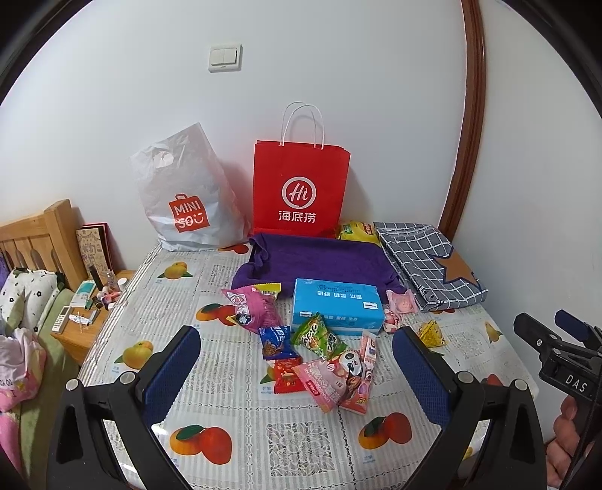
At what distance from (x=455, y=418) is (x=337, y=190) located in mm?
550

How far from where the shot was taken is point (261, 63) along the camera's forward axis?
0.435 m

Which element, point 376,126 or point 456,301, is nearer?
point 456,301

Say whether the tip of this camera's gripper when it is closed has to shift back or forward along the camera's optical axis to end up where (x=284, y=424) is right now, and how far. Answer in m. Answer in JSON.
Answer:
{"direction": "forward", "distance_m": 0.113}

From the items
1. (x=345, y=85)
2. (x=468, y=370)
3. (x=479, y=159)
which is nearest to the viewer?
(x=468, y=370)

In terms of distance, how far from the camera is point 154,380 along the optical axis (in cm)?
6.3

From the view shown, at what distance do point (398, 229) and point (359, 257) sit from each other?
7.30 inches

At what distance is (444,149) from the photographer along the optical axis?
0.597 m

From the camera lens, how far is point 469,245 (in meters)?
0.639

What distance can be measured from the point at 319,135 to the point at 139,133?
535mm

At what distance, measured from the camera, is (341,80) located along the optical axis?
0.478 m

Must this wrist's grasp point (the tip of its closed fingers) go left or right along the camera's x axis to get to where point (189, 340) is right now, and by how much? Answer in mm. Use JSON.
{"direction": "left", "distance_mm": 48}

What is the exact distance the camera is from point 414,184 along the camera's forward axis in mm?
669

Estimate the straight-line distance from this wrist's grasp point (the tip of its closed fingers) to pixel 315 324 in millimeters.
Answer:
212

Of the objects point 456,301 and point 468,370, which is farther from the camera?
point 456,301

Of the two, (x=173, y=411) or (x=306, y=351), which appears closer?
(x=173, y=411)

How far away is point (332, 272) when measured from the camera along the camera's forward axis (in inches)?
21.19

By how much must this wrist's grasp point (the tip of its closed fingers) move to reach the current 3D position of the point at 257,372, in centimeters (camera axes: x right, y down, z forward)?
(-5.6, 12.6, 17.7)

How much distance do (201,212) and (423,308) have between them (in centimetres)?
54.7

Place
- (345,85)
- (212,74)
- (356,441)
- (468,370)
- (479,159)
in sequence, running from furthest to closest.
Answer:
(479,159)
(345,85)
(212,74)
(468,370)
(356,441)

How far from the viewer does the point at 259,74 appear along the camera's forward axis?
1.488 ft

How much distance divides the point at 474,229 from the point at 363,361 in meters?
0.659

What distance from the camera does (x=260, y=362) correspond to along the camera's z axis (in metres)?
0.326

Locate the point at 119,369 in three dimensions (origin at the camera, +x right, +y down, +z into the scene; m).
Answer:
(-0.274, 0.166, 0.251)

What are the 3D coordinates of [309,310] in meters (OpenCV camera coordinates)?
(0.021, 0.075, 0.355)

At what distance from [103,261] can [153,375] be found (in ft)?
2.851

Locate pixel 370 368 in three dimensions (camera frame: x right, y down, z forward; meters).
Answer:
(0.103, 0.148, 0.287)
